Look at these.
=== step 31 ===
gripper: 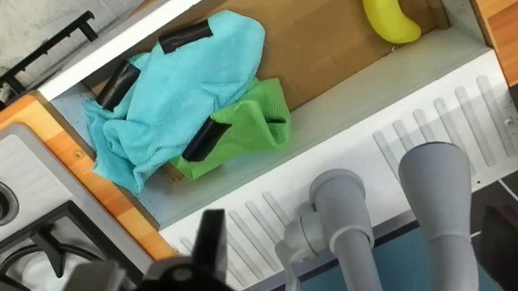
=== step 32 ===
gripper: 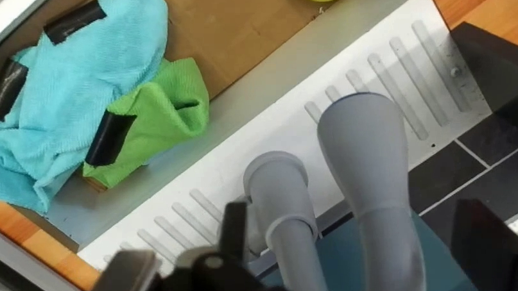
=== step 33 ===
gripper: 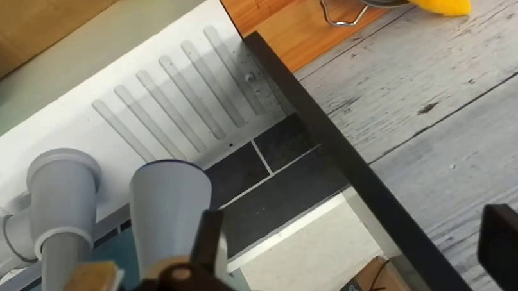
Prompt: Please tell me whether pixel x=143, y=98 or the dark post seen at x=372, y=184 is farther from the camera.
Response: pixel x=143, y=98

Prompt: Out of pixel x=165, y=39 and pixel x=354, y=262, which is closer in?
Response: pixel x=165, y=39

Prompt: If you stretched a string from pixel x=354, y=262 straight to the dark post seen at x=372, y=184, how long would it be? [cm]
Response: 139.7 cm

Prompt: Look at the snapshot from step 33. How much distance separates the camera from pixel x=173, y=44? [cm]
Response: 32.4 cm

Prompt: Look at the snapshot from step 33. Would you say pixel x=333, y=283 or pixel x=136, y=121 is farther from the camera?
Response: pixel x=333, y=283

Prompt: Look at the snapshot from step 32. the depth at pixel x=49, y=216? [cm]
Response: 38.9 cm

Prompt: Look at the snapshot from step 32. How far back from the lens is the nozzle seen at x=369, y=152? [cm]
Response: 16.7 cm

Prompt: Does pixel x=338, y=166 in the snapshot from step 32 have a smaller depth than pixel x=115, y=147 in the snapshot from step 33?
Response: yes

